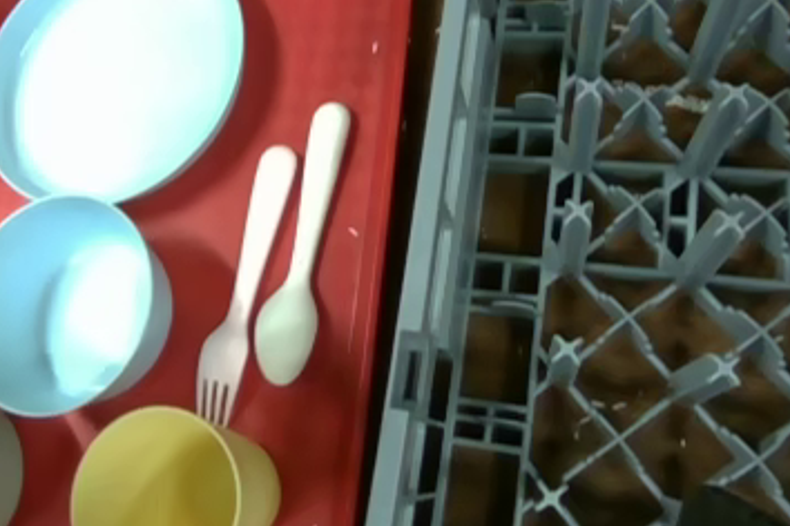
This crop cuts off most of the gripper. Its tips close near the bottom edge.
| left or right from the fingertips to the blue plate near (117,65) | left |
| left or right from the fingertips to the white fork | left |
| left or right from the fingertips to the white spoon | left |
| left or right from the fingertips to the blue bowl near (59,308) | left |
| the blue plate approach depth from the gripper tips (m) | 0.400 |
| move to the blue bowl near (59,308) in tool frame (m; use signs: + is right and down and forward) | [-0.160, 0.134, 0.297] |
